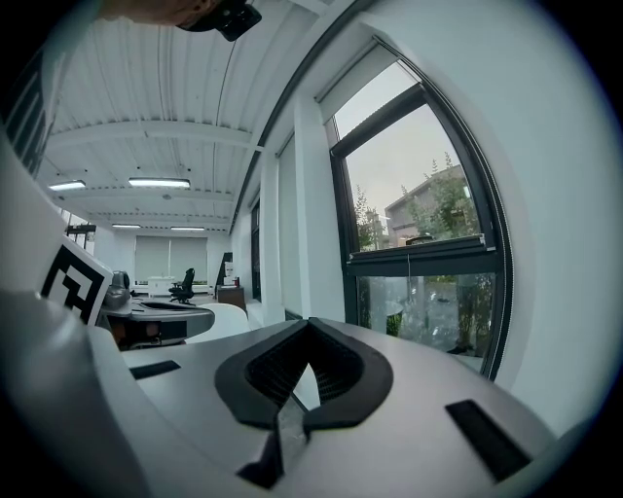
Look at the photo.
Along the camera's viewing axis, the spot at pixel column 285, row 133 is 57.2 inches out.
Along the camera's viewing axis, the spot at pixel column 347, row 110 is 38.9 inches out.
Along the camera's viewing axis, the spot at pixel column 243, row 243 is 123.5 inches out.
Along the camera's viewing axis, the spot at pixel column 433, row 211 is 21.0 inches out.
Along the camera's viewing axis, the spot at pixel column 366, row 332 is 3.1 inches out.
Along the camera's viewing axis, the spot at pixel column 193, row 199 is 110.5 inches out.
